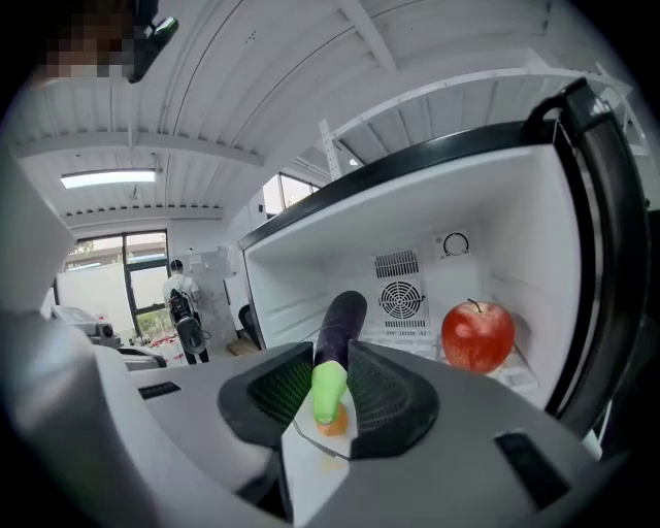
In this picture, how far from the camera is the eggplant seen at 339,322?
13 cm

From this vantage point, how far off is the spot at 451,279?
25 cm

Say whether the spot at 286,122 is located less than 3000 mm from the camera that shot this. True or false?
true

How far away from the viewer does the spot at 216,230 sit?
282 cm

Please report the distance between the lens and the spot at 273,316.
26 cm

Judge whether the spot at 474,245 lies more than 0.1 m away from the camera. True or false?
true

